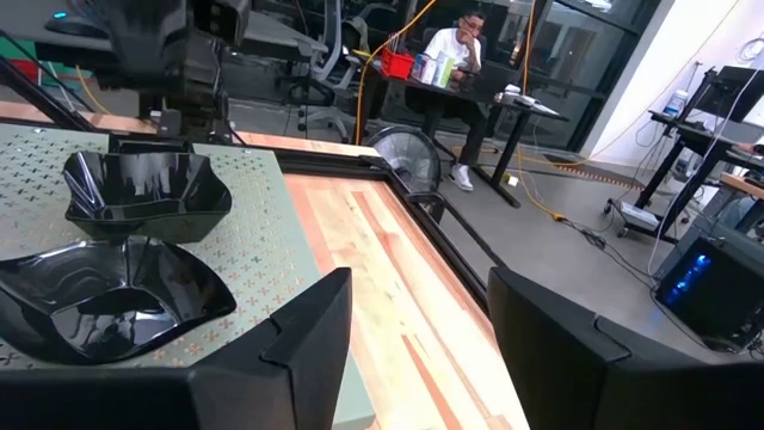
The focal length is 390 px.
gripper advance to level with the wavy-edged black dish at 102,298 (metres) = 0.08
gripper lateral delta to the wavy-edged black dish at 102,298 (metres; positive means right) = -0.16
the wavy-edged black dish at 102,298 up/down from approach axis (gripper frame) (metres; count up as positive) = -0.05
